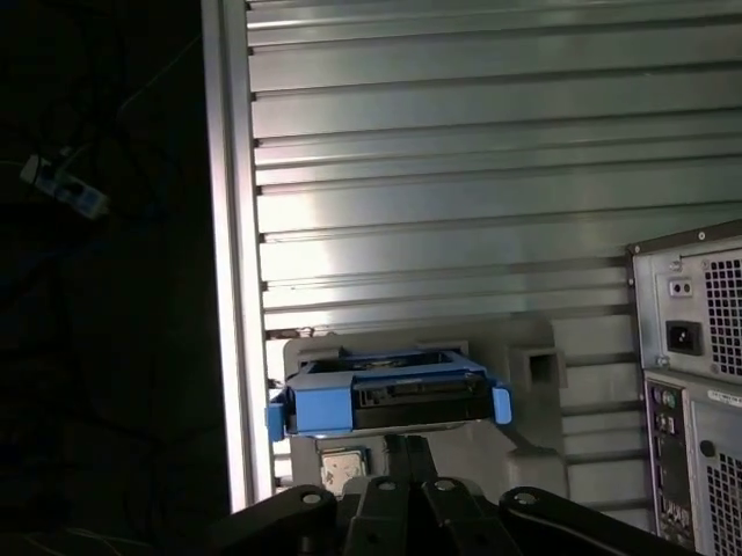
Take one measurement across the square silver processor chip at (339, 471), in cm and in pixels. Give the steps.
Real span ≈ 3.4 cm
Edge pixels: (321, 472), (366, 470)
Span in pixels = sqrt((366 - 321)^2 + (472 - 470)^2) = 45 px
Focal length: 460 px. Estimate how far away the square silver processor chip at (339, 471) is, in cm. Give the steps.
Distance from the camera = focal length * real span / span in pixels = 460 * 3.4 / 45 = 34.8 cm
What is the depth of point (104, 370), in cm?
118.8
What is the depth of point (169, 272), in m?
1.206
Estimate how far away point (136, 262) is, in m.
1.205
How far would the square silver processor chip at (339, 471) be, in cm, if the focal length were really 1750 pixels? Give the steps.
Distance from the camera = focal length * real span / span in pixels = 1750 * 3.4 / 45 = 132.2 cm
